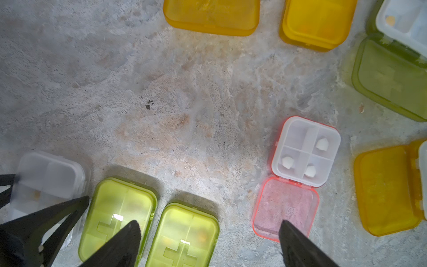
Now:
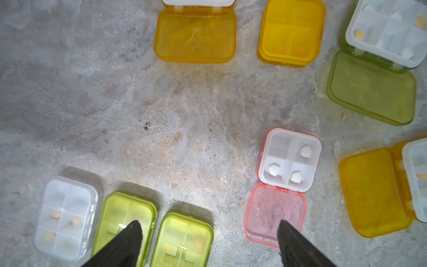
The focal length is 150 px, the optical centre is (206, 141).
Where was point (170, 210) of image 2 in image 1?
[172, 200]
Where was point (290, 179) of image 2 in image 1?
[304, 172]
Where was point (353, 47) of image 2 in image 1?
[382, 34]
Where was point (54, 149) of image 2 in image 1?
[35, 124]
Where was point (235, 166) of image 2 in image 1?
[245, 156]
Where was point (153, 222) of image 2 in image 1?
[152, 213]
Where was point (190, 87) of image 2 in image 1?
[201, 63]
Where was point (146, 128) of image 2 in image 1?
[148, 107]
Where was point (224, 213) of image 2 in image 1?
[230, 206]
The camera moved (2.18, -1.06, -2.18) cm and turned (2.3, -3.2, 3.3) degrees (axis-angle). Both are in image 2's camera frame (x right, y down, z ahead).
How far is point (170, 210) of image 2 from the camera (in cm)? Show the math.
In image 1: (172, 200)
Lens distortion: small, but non-square pixels can throw off triangulation
Estimated depth ≈ 21.0 cm
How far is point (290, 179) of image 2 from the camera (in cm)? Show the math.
In image 1: (304, 172)
Lens distortion: small
Without the rotation = (304, 172) rotated by (-2.3, 3.2, -3.3) degrees = (319, 173)
Parallax in x = 319 − 290 = 29 px
Pixels from centre = 319 − 206 = 113 px
Depth = (focal length × move right − pixels from centre × move ahead) ÷ parallax = (150 × 2.18 − 113 × (-2.18)) ÷ 29 = (327 − (-246.34)) ÷ 29 = 573.34 ÷ 29 = 19.8 cm
